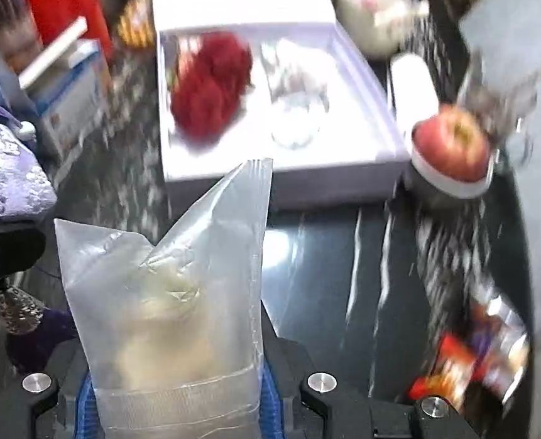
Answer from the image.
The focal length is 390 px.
Taking 3cm as the threshold, is the spot at (233, 417) beyond it from the camera? Yes.
Which has more distance from the camera: the spot at (309, 184) or the spot at (161, 394)? The spot at (309, 184).
In the actual world, the spot at (374, 181) is how far from the spot at (161, 394)? 31.5cm.
Answer this for the image: the spot at (374, 181) closer to the camera than the spot at (214, 413)? No.
Please estimate how far the spot at (214, 413) lies from the spot at (233, 417). 0.4cm.
farther from camera: the spot at (398, 333) than the spot at (171, 264)? Yes.
